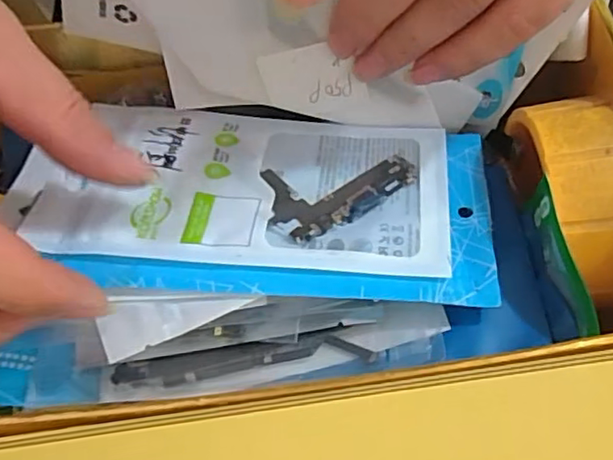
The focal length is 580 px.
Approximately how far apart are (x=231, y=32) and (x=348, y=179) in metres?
0.069

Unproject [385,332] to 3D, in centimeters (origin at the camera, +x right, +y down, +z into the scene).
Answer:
(2.9, 3.7, 20.8)

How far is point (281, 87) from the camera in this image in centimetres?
24.2

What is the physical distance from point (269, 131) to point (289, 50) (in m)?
0.037

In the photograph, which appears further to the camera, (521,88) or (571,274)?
(521,88)

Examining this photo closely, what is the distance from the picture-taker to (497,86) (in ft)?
0.777

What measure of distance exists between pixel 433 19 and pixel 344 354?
0.119 m

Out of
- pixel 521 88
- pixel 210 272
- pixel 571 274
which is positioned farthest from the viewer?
pixel 521 88

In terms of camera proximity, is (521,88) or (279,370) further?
(521,88)

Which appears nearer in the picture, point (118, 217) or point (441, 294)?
point (441, 294)

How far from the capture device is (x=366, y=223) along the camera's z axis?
21.9 centimetres

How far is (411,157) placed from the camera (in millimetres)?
241

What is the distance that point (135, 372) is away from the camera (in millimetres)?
212

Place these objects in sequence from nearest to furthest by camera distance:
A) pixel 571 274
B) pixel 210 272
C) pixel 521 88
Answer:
pixel 571 274 → pixel 210 272 → pixel 521 88

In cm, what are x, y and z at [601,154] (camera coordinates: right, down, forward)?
(10.4, -2.7, 19.2)

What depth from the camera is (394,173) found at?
0.237 metres

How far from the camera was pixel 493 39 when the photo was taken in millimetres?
190

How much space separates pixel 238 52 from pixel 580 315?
0.159 meters

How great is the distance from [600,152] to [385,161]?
8.5 cm

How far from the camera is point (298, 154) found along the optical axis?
0.247 m

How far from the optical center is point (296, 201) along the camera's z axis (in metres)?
0.229

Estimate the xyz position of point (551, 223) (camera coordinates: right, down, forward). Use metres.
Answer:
(0.085, -0.002, 0.192)

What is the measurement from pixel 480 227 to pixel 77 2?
0.171 meters
